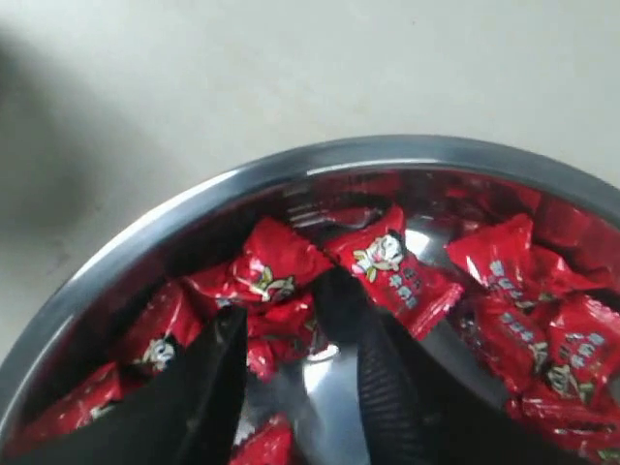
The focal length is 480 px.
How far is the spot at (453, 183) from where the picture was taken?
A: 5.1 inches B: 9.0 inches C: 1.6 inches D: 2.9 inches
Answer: A
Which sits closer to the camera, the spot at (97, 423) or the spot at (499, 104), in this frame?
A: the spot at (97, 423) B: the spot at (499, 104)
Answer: A
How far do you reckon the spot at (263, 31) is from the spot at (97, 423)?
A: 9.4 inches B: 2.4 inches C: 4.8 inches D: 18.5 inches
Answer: C
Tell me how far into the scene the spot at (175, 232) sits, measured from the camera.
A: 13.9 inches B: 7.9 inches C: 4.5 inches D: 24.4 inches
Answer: C
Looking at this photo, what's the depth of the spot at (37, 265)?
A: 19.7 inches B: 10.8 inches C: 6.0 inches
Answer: C
